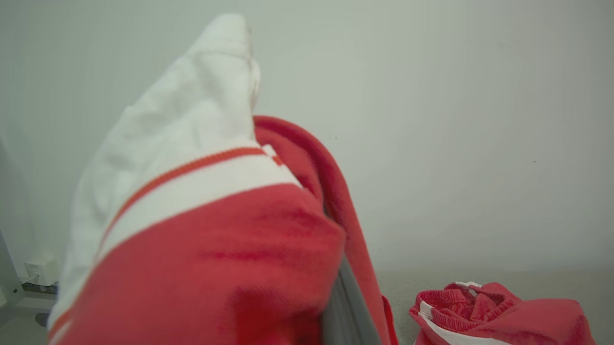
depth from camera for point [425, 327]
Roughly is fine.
11in
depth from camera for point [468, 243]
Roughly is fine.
27in
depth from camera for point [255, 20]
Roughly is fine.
22in
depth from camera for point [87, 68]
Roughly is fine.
24in
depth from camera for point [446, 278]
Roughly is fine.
17in
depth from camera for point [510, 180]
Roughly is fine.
24in
